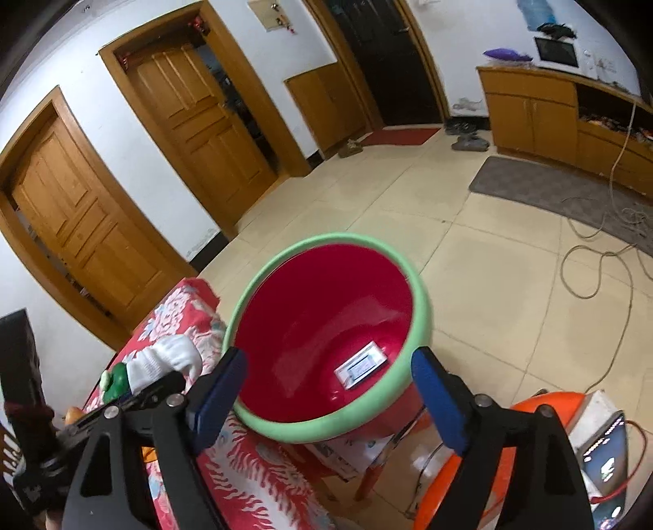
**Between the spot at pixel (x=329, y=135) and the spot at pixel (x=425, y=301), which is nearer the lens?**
The spot at pixel (x=425, y=301).

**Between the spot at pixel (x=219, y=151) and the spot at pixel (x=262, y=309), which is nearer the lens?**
The spot at pixel (x=262, y=309).

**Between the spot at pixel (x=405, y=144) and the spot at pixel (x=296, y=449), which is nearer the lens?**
The spot at pixel (x=296, y=449).

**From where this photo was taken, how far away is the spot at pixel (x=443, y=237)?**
37.5 inches.

